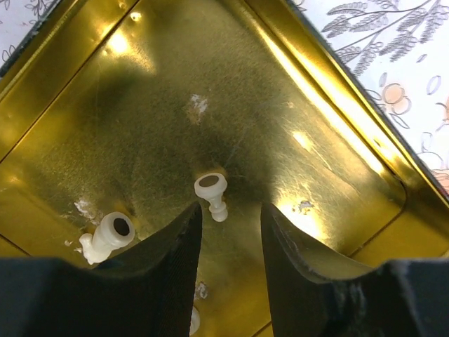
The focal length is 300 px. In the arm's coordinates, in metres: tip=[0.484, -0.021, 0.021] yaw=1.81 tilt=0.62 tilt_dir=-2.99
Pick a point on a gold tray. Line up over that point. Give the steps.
Gold tray: at (157, 91)
Where the gripper would land: (231, 201)
Gap right in the picture ~ -0.034 m
Gap up in the picture ~ 0.056 m
Picture right, in the arm's axes = (cos(yaw), sin(yaw)) = (cos(1.81), sin(1.81)) = (-0.237, 0.972)
Picture up, in the arm's axes = (-sin(yaw), cos(yaw)) = (-0.972, -0.237)
Move = gap right * picture right + gap up * picture up = -0.034 * (-0.237, 0.972) + 0.056 * (-0.972, -0.237) = (-0.046, -0.046) m
Target = tip + move = (0.484, -0.021) + (-0.046, -0.046) = (0.438, -0.067) m
Distance to move = sqrt((-0.046)**2 + (-0.046)**2) = 0.065 m
Lined up already (within 0.02 m)? 0.065 >= 0.02, so no
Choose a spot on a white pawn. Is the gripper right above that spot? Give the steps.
White pawn: at (209, 185)
Where the gripper would land: (231, 201)
Gap right in the picture ~ -0.010 m
Gap up in the picture ~ 0.013 m
Picture right, in the arm's axes = (cos(yaw), sin(yaw)) = (cos(1.81), sin(1.81)) = (-0.237, 0.972)
Picture up, in the arm's axes = (-sin(yaw), cos(yaw)) = (-0.972, -0.237)
Move = gap right * picture right + gap up * picture up = -0.010 * (-0.237, 0.972) + 0.013 * (-0.972, -0.237) = (-0.010, -0.013) m
Target = tip + move = (0.484, -0.021) + (-0.010, -0.013) = (0.474, -0.034) m
Distance to move = sqrt((-0.010)**2 + (-0.013)**2) = 0.016 m
Lined up (within 0.02 m)? 0.016 < 0.02, so yes
